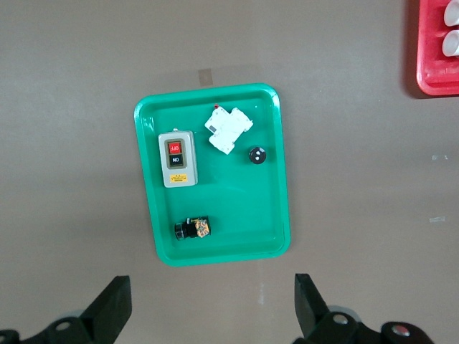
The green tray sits 553 mm from the camera.
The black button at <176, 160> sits 490 mm from the camera.
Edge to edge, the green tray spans 262 mm.
